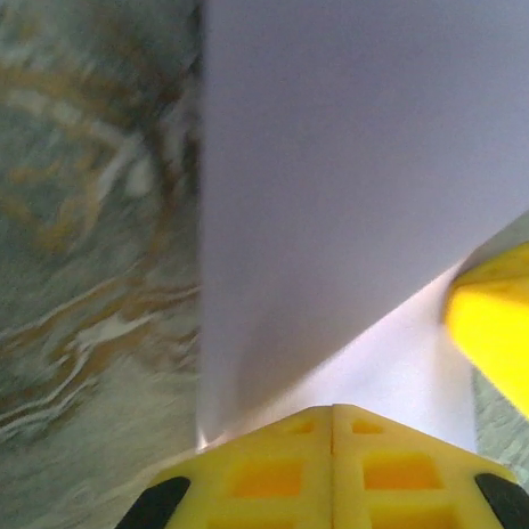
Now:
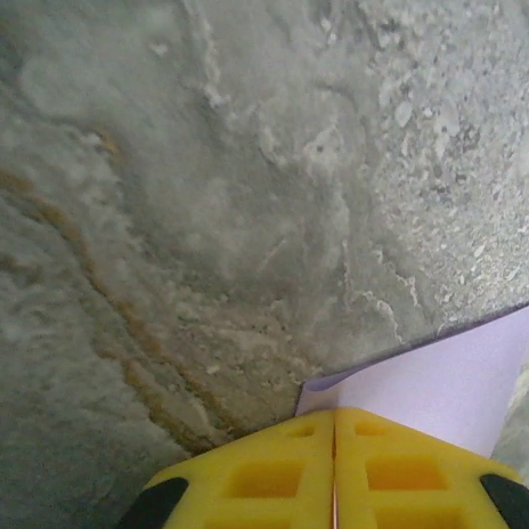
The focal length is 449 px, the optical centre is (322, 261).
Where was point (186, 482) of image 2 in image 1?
on the gripper
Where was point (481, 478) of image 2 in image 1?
on the gripper
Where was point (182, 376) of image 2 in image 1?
moved
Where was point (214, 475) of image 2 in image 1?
on the gripper
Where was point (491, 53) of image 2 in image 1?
out of view
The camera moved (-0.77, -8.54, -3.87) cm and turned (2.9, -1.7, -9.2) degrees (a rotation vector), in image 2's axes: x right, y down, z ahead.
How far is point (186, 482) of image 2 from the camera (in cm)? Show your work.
Same point in image 1: it moves with the camera, so can't triangulate
Depth by eye ≈ 6.3 cm
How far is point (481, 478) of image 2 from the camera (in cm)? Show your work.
Same point in image 1: it moves with the camera, so can't triangulate
Depth by eye ≈ 6.2 cm
